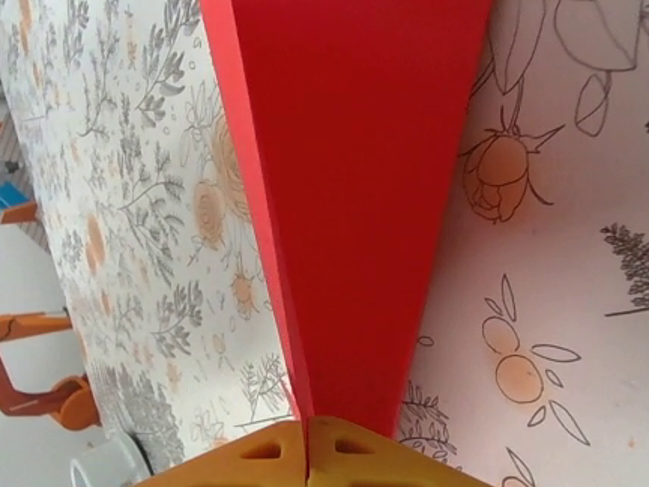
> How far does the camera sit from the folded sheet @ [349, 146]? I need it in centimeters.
I'd estimate 12.5 centimeters.
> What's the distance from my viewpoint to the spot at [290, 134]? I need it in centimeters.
Somewhere near 12.6 centimeters.
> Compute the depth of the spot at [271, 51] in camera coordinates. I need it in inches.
I'd say 4.9 inches.
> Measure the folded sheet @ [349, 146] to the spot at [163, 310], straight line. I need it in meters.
They're about 0.241 meters apart.
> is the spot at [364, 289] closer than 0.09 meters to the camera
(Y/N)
N
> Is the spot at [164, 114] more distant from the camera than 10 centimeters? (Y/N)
Y
